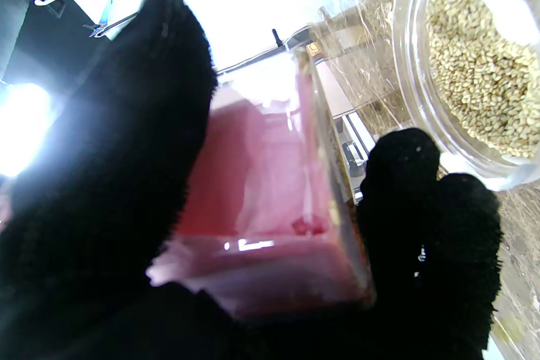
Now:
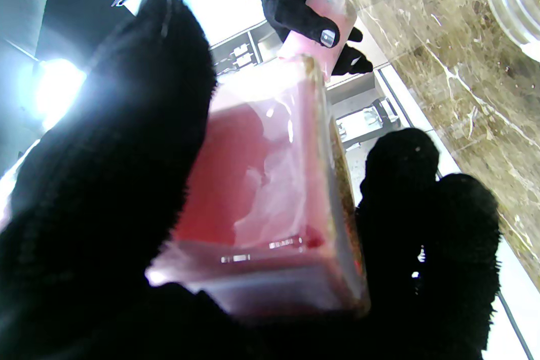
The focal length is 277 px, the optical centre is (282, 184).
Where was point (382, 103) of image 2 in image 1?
[349, 147]
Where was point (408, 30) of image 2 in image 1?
[368, 87]
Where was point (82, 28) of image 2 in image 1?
[58, 53]
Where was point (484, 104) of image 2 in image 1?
hidden
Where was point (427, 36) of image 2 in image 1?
[384, 96]
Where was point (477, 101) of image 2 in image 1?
hidden
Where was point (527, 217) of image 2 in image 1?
hidden
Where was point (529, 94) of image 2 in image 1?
hidden
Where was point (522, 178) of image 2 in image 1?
hidden
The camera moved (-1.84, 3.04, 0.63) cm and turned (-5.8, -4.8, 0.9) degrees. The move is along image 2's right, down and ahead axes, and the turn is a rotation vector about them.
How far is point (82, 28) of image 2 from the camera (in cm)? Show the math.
Match in image 1: (58, 53)
Lens distortion: small
Without the rotation = (58, 53) rotated by (5.8, 4.8, -0.9) degrees = (82, 30)
Parallax in y = 30 - 28 = 2 px, too small to triangulate
Depth by eye: about 264.1 cm
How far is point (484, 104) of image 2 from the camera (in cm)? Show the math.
Match in image 1: hidden, so can't triangulate
Depth by eye: about 32.8 cm
